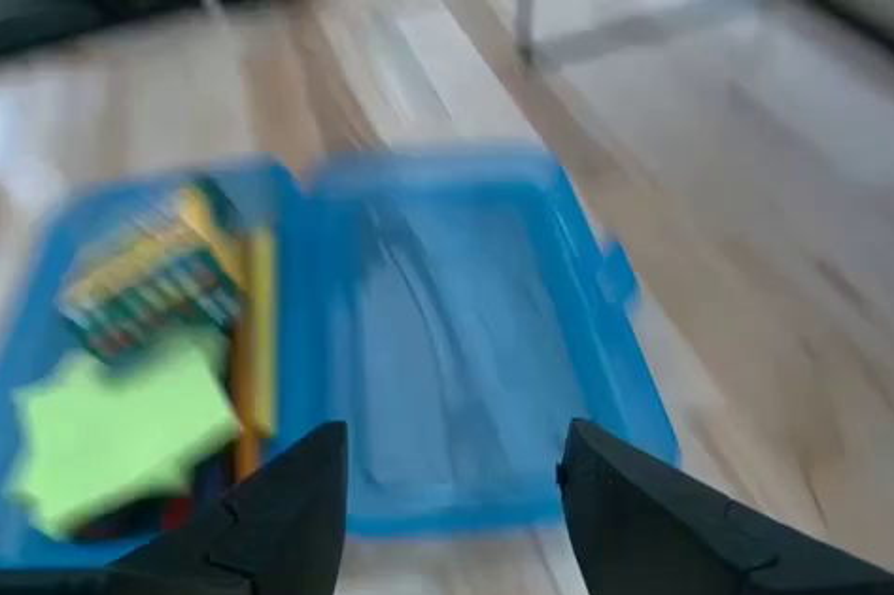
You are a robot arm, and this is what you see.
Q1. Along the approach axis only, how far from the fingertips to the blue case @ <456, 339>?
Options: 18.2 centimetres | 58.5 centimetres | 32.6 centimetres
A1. 18.2 centimetres

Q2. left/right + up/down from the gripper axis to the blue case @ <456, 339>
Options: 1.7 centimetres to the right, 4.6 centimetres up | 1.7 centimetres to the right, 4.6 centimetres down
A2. 1.7 centimetres to the right, 4.6 centimetres down

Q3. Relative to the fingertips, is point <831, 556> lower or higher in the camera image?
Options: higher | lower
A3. lower

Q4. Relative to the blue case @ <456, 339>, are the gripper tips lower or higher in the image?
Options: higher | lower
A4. lower

